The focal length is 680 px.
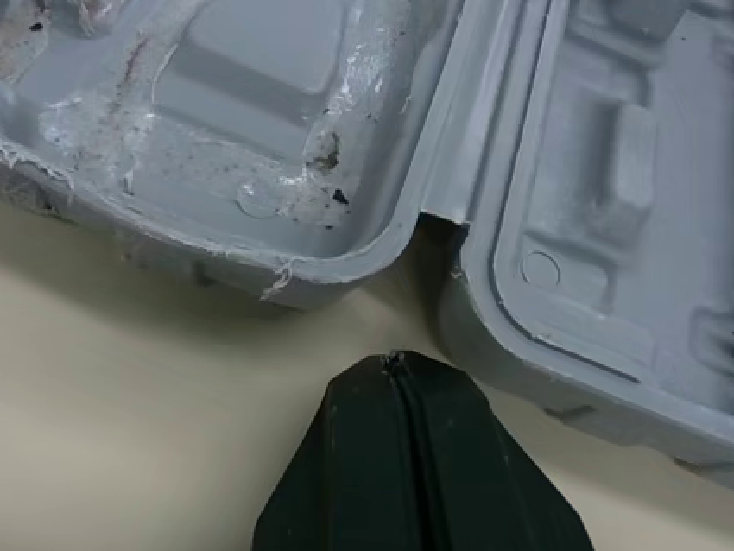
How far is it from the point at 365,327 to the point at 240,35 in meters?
0.05

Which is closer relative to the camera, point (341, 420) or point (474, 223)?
point (341, 420)

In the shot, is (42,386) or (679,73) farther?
(679,73)

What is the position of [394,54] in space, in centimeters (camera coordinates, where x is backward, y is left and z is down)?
(-12.7, -0.5, -4.0)

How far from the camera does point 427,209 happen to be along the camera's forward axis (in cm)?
10.0

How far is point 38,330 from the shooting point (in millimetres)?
103

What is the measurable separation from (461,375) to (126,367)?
5.4 centimetres

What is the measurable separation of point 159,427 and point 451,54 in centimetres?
7.6

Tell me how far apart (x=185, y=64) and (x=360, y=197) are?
36mm

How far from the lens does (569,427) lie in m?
0.11

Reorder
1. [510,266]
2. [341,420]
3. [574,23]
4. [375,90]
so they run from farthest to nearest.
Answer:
[574,23]
[375,90]
[510,266]
[341,420]

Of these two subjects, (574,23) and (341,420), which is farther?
(574,23)

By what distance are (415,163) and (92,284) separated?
0.06 meters

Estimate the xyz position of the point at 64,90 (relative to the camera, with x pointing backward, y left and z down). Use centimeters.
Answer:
(-10.8, 4.8, -3.0)

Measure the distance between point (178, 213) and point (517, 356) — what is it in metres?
0.05

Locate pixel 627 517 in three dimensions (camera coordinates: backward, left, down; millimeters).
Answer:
(-110, -43, 40)

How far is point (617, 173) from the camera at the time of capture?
0.421 feet

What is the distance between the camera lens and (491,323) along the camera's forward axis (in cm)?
9.3

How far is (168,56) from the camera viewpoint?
0.374 ft

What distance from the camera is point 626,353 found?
0.10 m

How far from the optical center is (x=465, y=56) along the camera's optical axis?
0.379 ft

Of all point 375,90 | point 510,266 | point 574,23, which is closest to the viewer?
point 510,266

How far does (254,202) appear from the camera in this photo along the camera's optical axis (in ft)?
0.35
